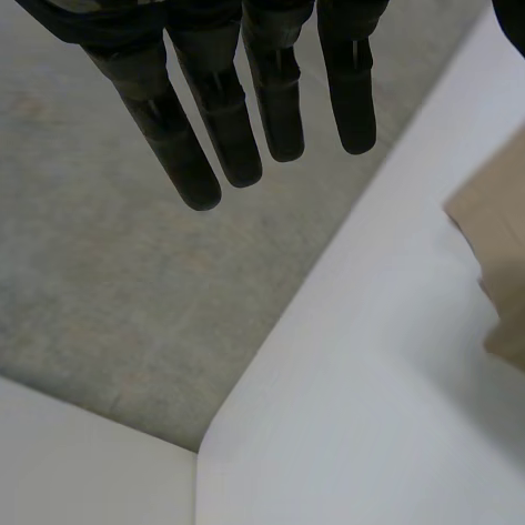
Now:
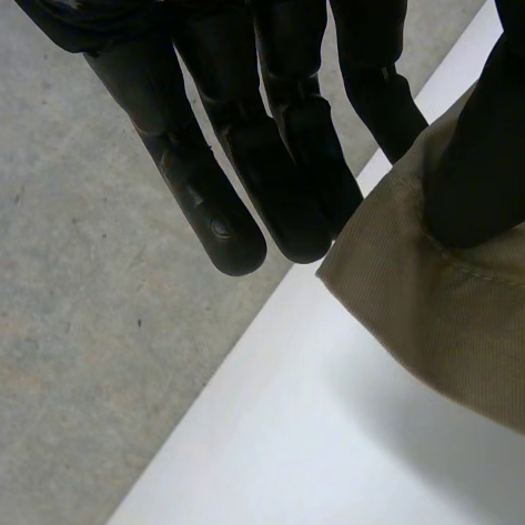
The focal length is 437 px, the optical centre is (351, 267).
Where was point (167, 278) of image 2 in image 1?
[282, 188]
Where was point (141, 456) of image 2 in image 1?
[271, 317]
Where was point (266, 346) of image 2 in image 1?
[362, 239]
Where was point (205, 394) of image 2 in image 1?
[315, 275]
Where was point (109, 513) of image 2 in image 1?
[253, 353]
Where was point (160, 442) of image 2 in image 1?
[283, 308]
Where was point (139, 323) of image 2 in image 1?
[265, 223]
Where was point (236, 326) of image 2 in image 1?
[334, 225]
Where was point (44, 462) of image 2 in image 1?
[211, 317]
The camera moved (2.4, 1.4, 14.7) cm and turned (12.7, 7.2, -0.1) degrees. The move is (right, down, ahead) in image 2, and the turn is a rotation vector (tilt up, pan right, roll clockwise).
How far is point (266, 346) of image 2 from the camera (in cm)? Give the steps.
Same point in image 1: (362, 239)
Lens distortion: small
Without the rotation = (362, 239) rotated by (-12.7, -7.2, 0.1) degrees = (306, 337)
Shift in x = 306 - 266 = 40 px
Pixels from centre = 306 - 351 = -45 px
Depth = (focal length * move right - pixels from centre * move ahead) / shift = (437 * 2.4 - (-45) * 14.7) / 40 = (1048.8 - (-661.5)) / 40 = 1710.3 / 40 = 42.8 cm
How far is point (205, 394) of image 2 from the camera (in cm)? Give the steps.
Same point in image 1: (315, 275)
Lens distortion: small
Without the rotation = (315, 275) rotated by (-12.7, -7.2, 0.1) degrees = (257, 375)
Shift in x = 257 - 205 = 52 px
Pixels from centre = 257 - 351 = -94 px
Depth = (focal length * move right - pixels from centre * move ahead) / shift = (437 * 2.4 - (-94) * 14.7) / 52 = (1048.8 - (-1381.8)) / 52 = 2430.6 / 52 = 46.7 cm
